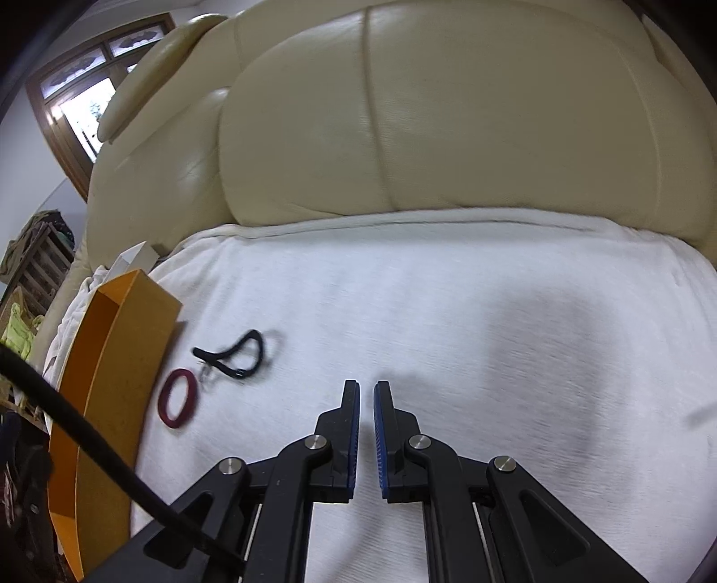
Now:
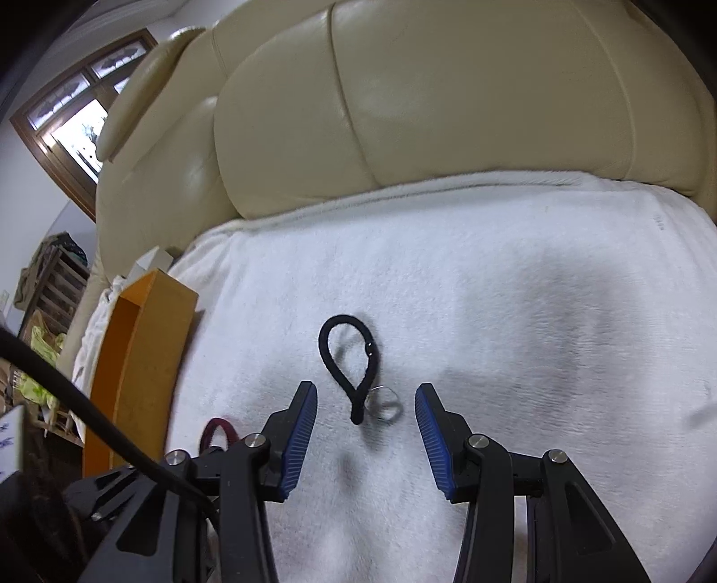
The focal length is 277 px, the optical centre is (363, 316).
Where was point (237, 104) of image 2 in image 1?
[249, 99]
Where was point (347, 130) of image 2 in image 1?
[370, 142]
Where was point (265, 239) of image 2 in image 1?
[261, 250]
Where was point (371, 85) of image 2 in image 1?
[402, 97]
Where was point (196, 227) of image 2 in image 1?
[186, 226]
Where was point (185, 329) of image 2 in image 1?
[164, 341]
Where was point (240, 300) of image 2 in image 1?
[228, 317]
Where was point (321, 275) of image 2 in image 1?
[325, 301]
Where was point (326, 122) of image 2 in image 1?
[346, 130]
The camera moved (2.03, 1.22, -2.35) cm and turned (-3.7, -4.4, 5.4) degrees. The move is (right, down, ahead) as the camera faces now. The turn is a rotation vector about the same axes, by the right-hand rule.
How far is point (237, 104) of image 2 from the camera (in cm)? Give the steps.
Same point in image 1: (249, 99)
Lens distortion: too large to triangulate
Depth ≈ 25.5 cm
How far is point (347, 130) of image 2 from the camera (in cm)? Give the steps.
Same point in image 1: (370, 142)
Lens distortion: too large to triangulate
Depth ≈ 21.1 cm
